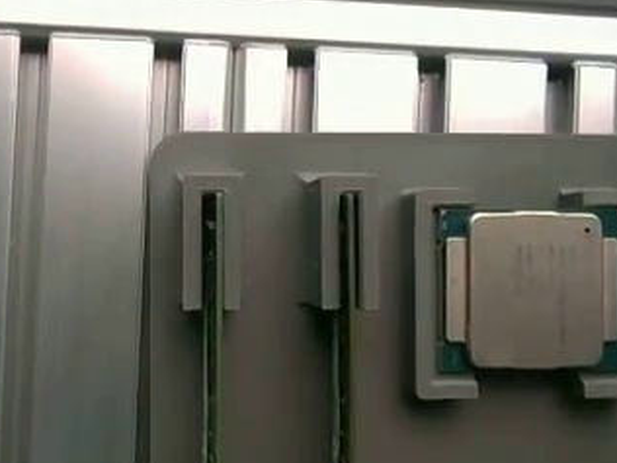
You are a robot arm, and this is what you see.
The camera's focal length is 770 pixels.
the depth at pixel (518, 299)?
About 22.1 cm
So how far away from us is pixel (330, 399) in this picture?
About 22.3 cm
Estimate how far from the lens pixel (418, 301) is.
About 22.0 cm
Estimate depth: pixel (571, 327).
About 22.3 cm
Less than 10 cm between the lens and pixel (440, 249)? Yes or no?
No
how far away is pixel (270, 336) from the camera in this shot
About 22.2 cm
